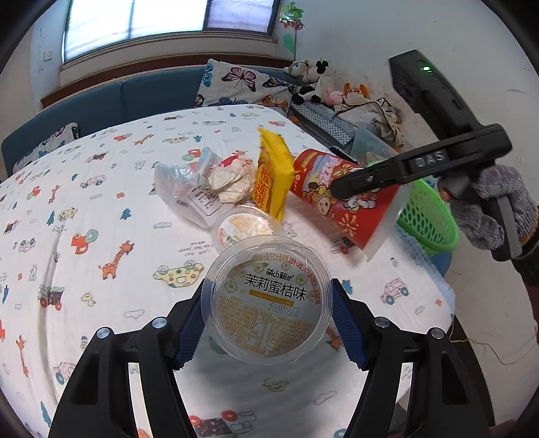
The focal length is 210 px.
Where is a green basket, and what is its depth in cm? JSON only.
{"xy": [425, 218], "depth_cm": 44.0}
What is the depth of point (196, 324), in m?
0.085
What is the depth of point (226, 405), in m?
0.117
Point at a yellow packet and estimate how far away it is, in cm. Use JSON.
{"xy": [276, 172], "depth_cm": 18.9}
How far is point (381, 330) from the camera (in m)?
0.066
